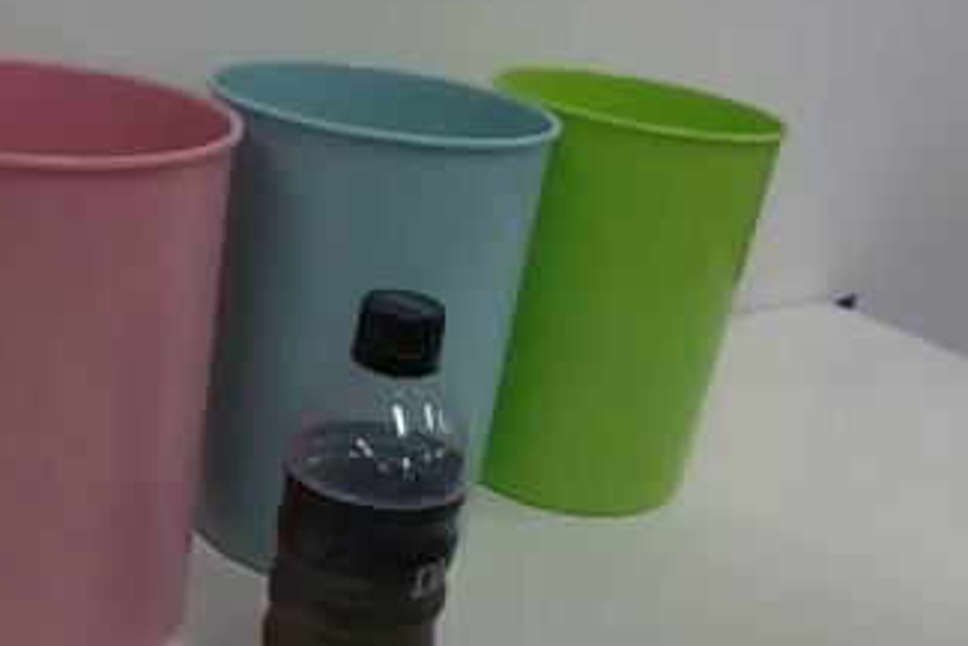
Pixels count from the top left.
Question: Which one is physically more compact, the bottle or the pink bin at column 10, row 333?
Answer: bottle

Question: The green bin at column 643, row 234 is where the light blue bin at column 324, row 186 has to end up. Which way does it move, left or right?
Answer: right

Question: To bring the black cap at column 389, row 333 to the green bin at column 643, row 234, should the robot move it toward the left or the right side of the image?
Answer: right

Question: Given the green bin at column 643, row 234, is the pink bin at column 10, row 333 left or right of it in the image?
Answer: left

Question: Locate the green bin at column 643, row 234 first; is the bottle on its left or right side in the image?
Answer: left

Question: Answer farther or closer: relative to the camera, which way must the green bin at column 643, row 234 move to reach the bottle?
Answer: closer

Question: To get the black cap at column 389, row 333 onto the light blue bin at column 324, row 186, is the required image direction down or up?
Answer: up

